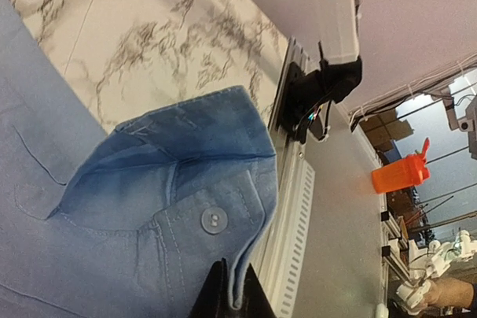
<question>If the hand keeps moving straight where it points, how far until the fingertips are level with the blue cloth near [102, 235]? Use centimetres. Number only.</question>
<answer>5.7</answer>
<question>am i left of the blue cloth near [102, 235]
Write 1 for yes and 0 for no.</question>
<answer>0</answer>
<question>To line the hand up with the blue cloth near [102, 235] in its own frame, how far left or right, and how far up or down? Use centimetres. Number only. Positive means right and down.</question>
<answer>-9.2, 4.7</answer>
